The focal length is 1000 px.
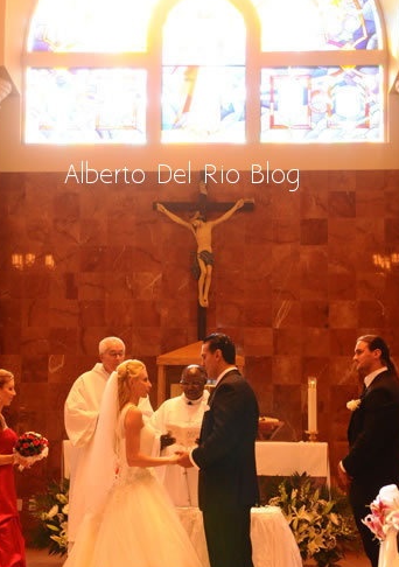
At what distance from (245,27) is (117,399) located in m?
6.89

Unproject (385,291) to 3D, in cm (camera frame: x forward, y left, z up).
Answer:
(1071, -200, -8)

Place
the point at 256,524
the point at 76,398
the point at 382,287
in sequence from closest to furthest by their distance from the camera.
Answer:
the point at 256,524 < the point at 76,398 < the point at 382,287

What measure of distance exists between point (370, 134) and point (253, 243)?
1858mm

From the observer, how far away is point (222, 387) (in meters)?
5.53

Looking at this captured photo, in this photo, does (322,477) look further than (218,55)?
No

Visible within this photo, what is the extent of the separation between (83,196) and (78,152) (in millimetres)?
551

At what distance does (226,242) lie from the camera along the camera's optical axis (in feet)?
35.7

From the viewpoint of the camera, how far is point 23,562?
6534 millimetres

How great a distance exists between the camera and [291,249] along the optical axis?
10.8m

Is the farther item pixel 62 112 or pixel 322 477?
pixel 62 112

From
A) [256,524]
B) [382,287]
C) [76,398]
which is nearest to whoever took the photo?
[256,524]

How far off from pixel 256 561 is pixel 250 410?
60.4 inches

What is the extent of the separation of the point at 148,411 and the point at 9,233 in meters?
3.70

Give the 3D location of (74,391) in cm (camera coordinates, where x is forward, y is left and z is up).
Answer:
(816, 103, -89)

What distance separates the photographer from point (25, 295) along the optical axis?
35.6ft

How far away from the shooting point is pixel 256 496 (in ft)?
18.5

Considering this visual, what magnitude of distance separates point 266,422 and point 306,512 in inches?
43.7

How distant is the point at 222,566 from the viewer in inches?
217

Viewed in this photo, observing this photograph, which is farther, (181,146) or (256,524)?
(181,146)

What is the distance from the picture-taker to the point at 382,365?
21.5 ft

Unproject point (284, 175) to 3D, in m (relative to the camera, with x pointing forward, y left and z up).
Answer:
(11.00, -0.93, 1.19)

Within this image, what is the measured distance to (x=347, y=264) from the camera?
425 inches
